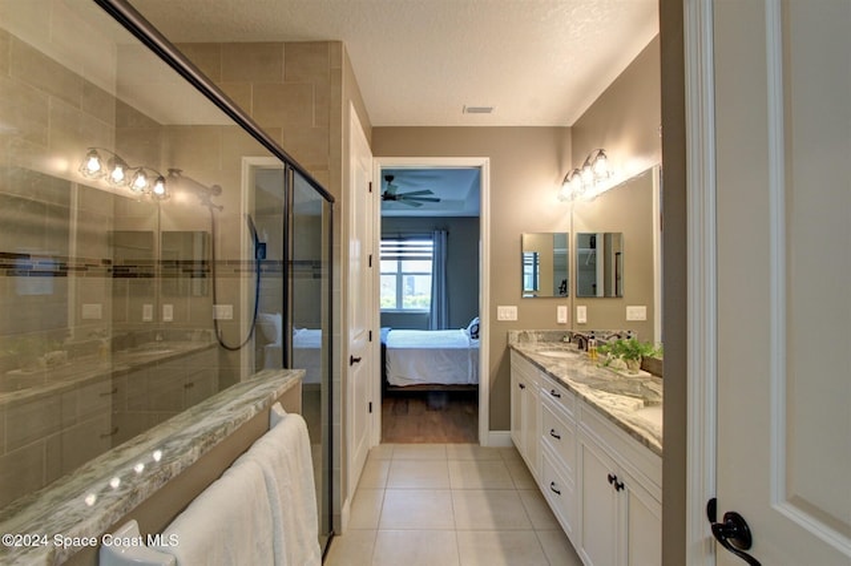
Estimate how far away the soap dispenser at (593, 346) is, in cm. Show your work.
Opposite edges: (591, 332), (593, 361)
Physical span ≈ 20.0 cm
Apparent span = sqrt((593 - 591)^2 + (361 - 332)^2) = 29 px
Focal length ≈ 330 px
Distance from the camera = focal length * physical span / apparent span = 330 * 20.0 / 29 = 227.6 cm
